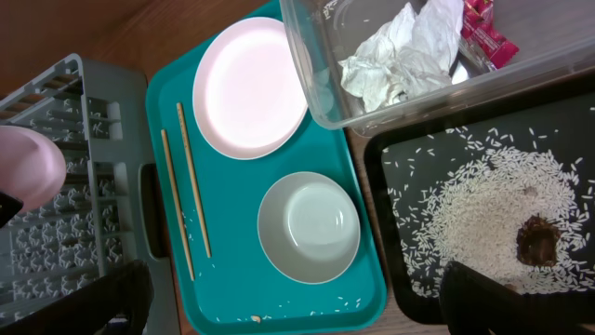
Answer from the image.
The low sweep could scatter rice is at a depth of 29.0 centimetres.
For the fingertips to be even with the paper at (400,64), the arm must advance 20.9 centimetres.
Measured sideways from the fingers, the position of the paper is 9.2 centimetres right.
In the gripper's forward direction, the gap from the tips to the chopstick at (180,110) measures 38.8 centimetres.
Counting only the direction the gripper points, the round pinkish-white plate at (248,99) is ahead of the jaw tips by 33.9 centimetres.
The side offset from the fingertips to the chopstick at (180,110) works out to 18.0 centimetres left.
In the gripper's frame, the paper sits relative to its pointing line, up or down, at 4.2 centimetres up.
